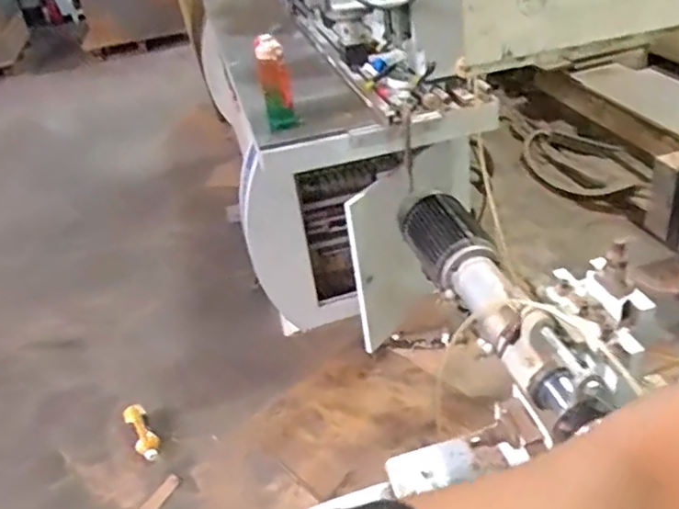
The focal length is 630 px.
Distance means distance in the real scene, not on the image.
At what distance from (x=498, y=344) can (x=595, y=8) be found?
83.5 cm

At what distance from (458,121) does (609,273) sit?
2.877 ft

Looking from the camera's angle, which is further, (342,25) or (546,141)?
(546,141)

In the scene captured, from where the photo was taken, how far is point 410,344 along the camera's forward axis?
6.473ft

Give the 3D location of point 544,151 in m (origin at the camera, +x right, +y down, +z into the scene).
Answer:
(0.840, -0.424, 2.539)

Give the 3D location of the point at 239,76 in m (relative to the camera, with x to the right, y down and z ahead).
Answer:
(-0.310, -0.553, 1.992)

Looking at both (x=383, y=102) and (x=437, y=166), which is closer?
(x=383, y=102)

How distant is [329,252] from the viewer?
2056mm

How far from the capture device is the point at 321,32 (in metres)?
1.810

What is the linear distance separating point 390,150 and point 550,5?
57.9 centimetres

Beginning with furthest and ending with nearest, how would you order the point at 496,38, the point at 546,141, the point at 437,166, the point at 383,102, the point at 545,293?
1. the point at 546,141
2. the point at 437,166
3. the point at 383,102
4. the point at 496,38
5. the point at 545,293

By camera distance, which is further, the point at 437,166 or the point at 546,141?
the point at 546,141

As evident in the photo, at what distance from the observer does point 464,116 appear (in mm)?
1603

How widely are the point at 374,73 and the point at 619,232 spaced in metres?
1.206

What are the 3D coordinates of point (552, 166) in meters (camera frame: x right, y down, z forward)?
(0.825, -0.340, 2.395)

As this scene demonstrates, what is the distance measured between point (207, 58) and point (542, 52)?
118.3 centimetres

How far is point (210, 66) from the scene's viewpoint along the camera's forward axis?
211.0cm

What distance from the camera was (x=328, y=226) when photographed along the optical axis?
1.985 m

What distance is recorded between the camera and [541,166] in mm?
2435

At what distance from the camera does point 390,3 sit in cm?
133.4

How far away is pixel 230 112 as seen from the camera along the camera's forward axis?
2.073 metres

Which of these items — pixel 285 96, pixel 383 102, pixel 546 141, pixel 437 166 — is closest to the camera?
pixel 285 96

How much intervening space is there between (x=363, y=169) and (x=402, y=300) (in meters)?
0.406
